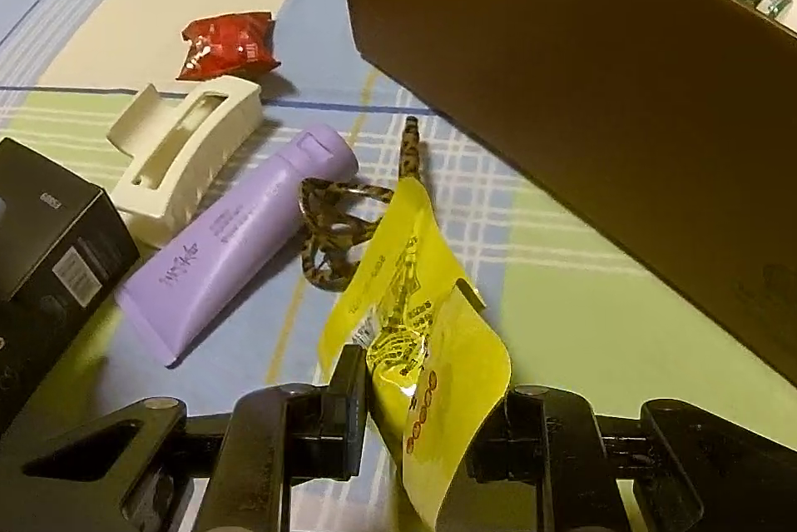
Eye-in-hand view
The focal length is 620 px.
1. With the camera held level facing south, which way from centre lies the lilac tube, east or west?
east
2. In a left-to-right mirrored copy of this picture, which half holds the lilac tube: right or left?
right
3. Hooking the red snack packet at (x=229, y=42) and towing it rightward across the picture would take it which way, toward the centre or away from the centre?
toward the centre
